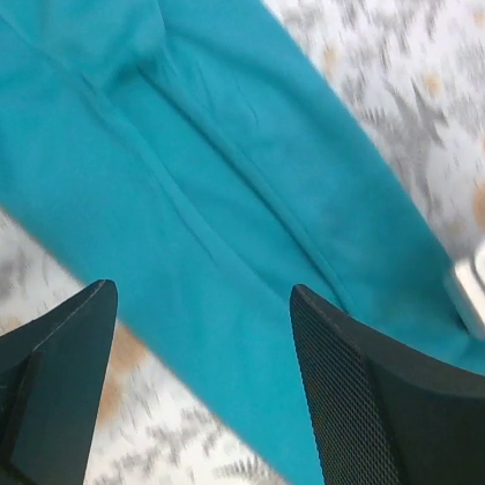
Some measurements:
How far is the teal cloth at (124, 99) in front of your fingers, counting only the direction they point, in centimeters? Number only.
17
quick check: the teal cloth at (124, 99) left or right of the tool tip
left
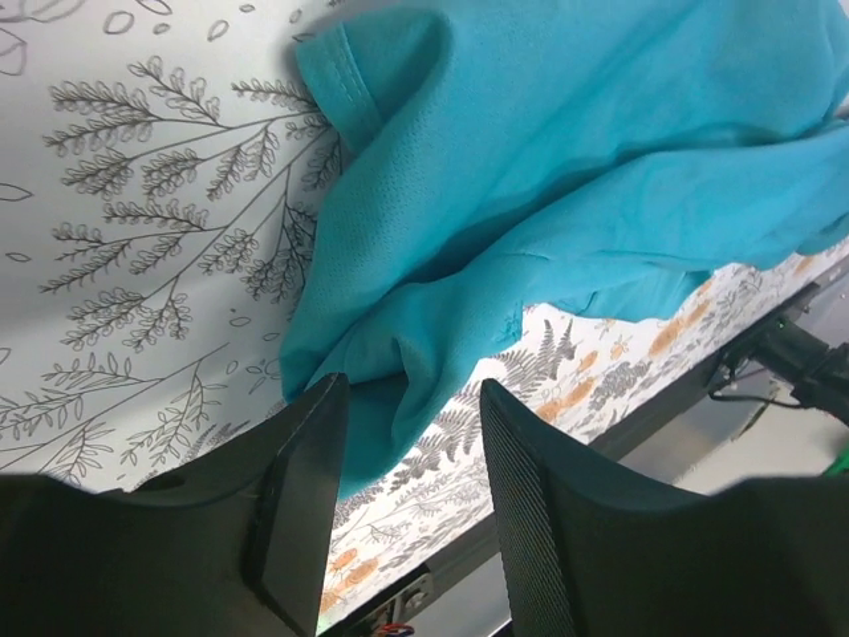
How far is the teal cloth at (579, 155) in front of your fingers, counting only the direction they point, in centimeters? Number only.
11
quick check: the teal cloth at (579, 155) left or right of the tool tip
right
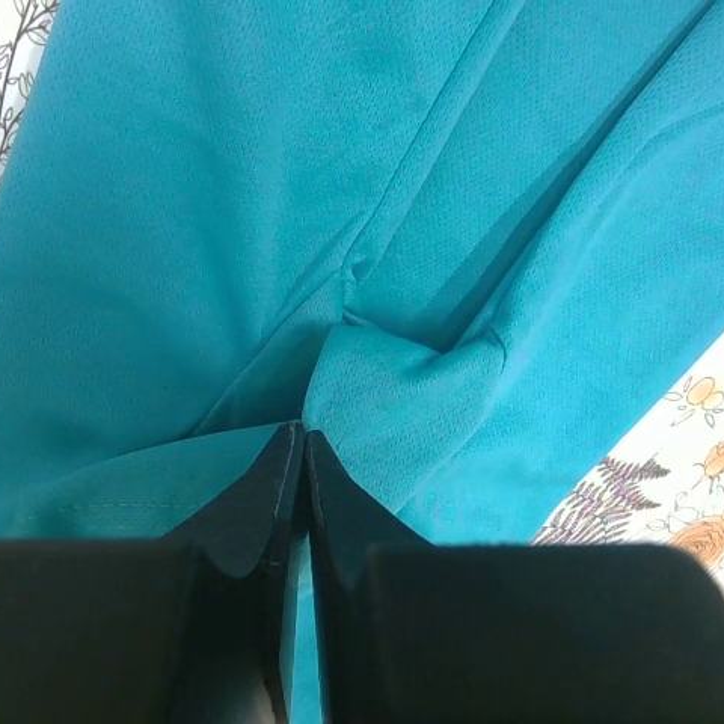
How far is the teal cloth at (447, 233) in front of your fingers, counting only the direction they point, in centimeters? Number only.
6
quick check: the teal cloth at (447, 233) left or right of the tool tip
right
